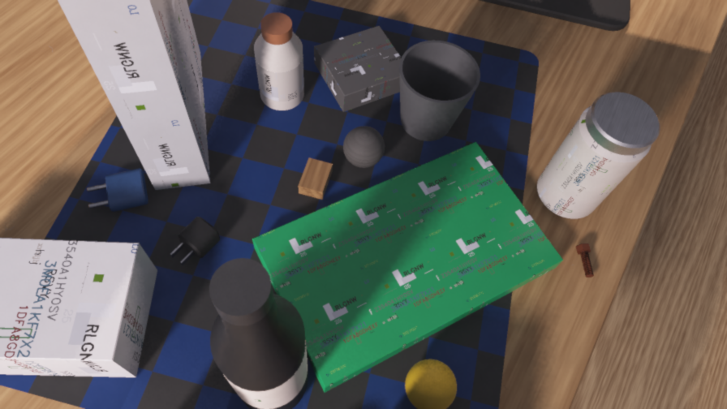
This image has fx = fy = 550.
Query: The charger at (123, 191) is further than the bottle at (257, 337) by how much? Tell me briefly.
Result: 230 mm, approximately.
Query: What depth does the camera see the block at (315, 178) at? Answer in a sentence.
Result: I'd say 555 mm.
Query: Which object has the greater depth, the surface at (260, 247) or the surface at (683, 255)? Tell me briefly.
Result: The surface at (683, 255).
